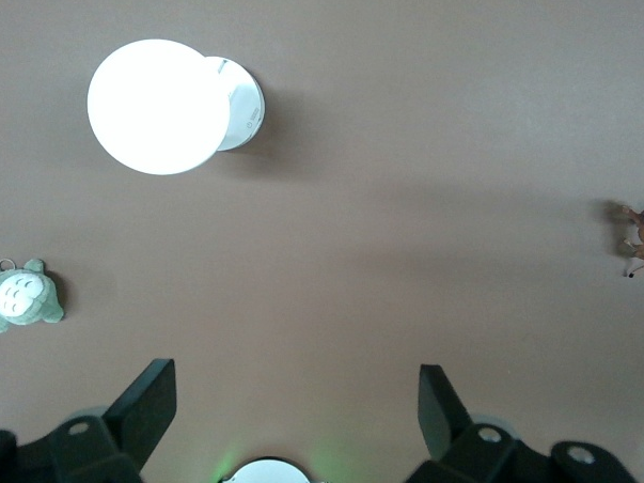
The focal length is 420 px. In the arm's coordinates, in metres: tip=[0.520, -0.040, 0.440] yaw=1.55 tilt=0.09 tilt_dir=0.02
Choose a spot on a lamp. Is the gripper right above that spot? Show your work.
Lamp: at (169, 106)
Spot straight below the gripper: (315, 220)
Gap right in the image ≈ -0.119 m
Gap up in the image ≈ 0.136 m
Image right, in the arm's axes = (cos(yaw), sin(yaw)) = (cos(1.55), sin(1.55)) = (0.021, 1.000)
Image up, in the arm's axes = (-sin(yaw), cos(yaw)) = (-1.000, 0.021)
Move = gap right · image right + gap up · image up = -0.119 · (0.021, 1.000) + 0.136 · (-1.000, 0.021) = (-0.138, -0.116) m
Goal = tip + move = (0.520, -0.040) + (-0.138, -0.116) = (0.382, -0.156) m
Length of the move = √((-0.138)² + (-0.116)²) = 0.180 m
Lined up (within 0.02 m)? 0.180 ≥ 0.02, so no
